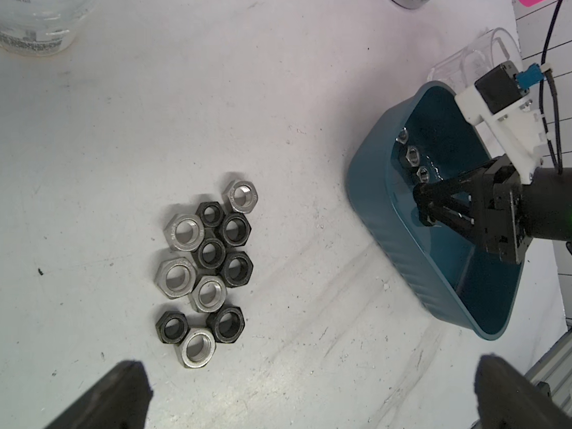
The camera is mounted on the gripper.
### How far is the fingertip position from the silver nut @ column 185, row 239?
0.173 meters.

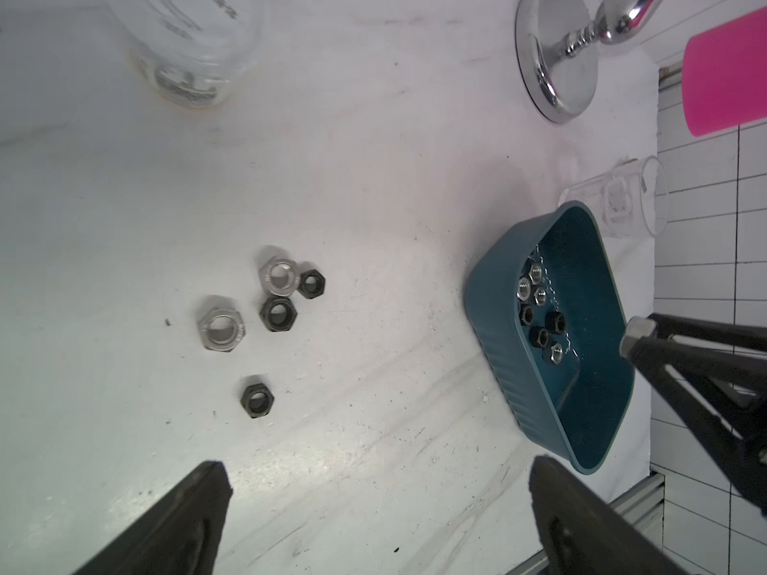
### How far is the fingertip position from the teal storage box @ column 569, row 400?
0.397 meters.

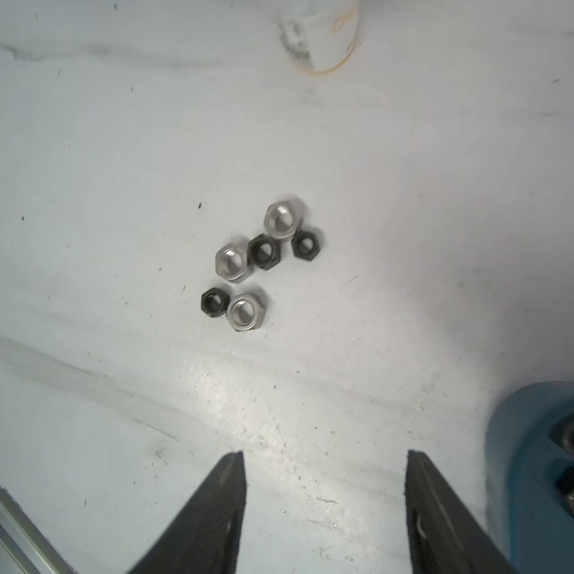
### How far is the fingertip position from the silver nut @ column 246, row 309?
0.146 meters.

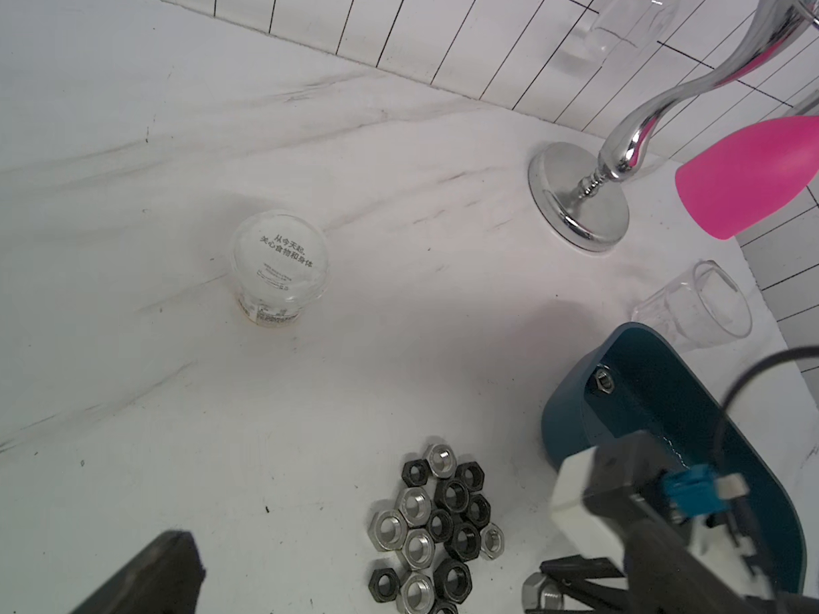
### How far is the fingertip position from the silver nut @ column 387, row 529?
0.247 meters.

